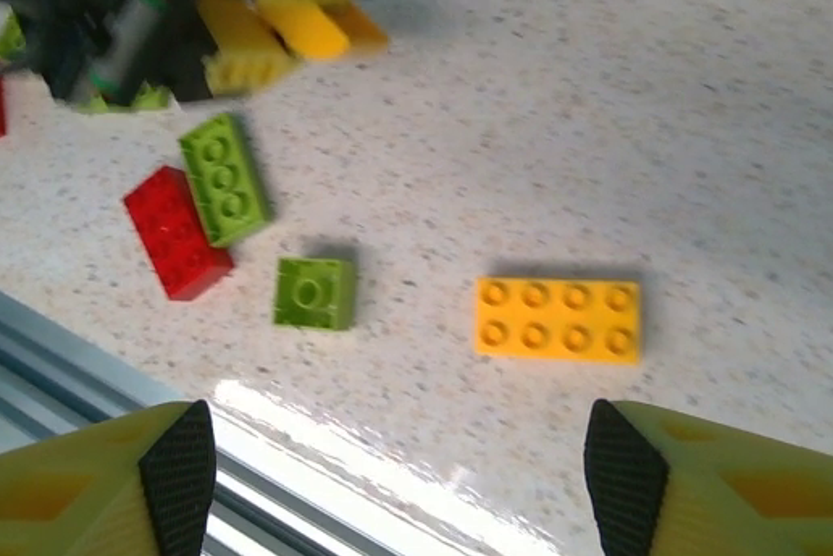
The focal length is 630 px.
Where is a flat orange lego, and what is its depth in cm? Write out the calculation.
Position in the image: (557, 317)
Edges: (475, 319), (641, 321)
Apparent span = √((641 − 475)² + (321 − 319)²) = 166 px
Actual span ≈ 6.4 cm
Distance from the camera = focal length × actual span ÷ apparent span = 630 × 6.4 ÷ 166 = 24.3 cm
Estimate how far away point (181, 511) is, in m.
0.080
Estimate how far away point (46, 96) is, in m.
0.388
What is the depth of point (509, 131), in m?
0.288
